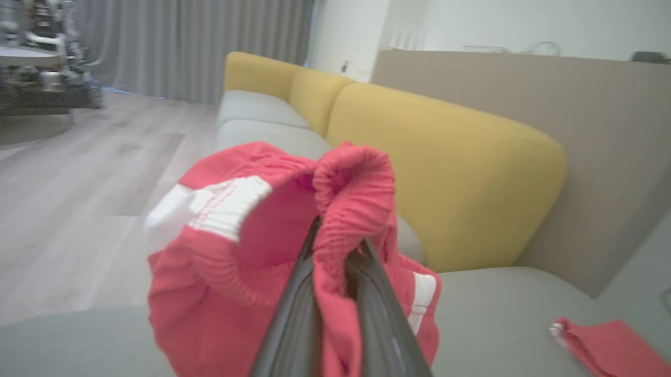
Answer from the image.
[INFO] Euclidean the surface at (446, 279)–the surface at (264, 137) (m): 0.88
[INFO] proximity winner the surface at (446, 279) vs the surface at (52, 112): surface at (446, 279)
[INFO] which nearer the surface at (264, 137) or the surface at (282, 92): surface at (264, 137)
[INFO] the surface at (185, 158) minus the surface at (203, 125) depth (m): -0.69
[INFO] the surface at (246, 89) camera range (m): 2.46
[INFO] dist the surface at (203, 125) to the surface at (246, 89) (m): 0.53
